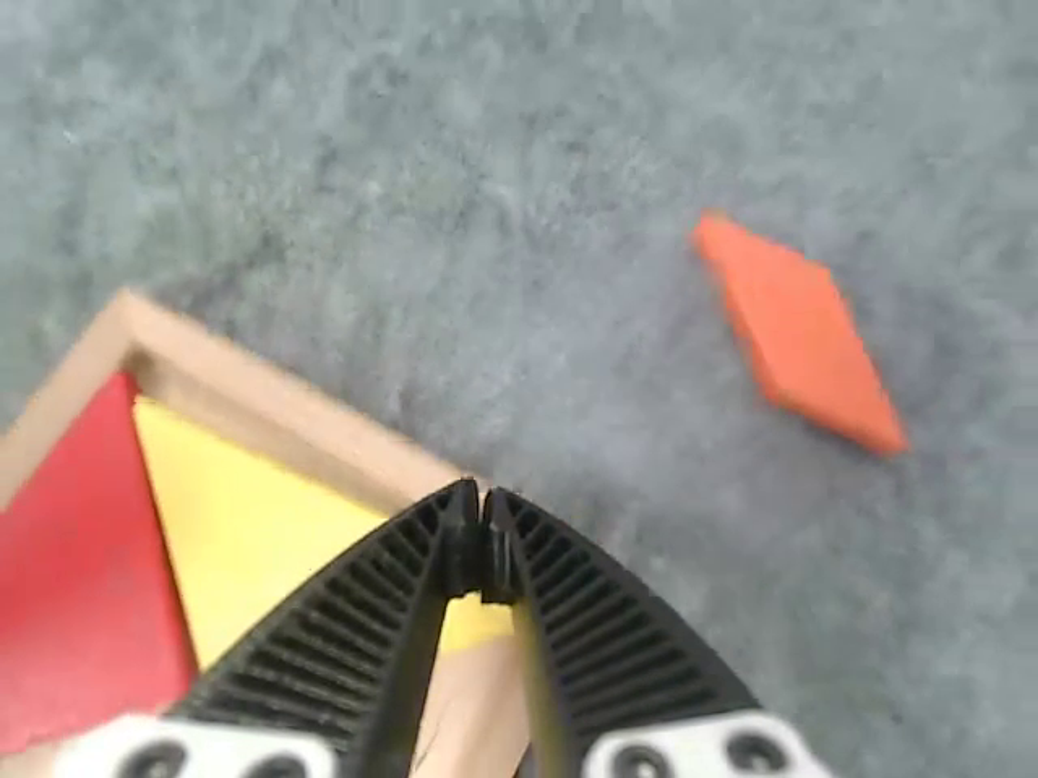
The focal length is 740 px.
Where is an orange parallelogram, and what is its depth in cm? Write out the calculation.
Position in the image: (798, 333)
Opposite edges: (751, 356), (849, 311)
Apparent size = sqrt((849 - 751)^2 + (356 - 311)^2) = 108 px
True size: about 2.8 cm
Distance = focal length * true size / apparent size = 740 * 2.8 / 108 = 19.2 cm
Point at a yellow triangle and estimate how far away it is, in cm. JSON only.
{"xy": [278, 553], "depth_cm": 15.2}
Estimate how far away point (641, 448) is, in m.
0.18
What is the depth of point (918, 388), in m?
0.19
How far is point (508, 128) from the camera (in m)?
0.19
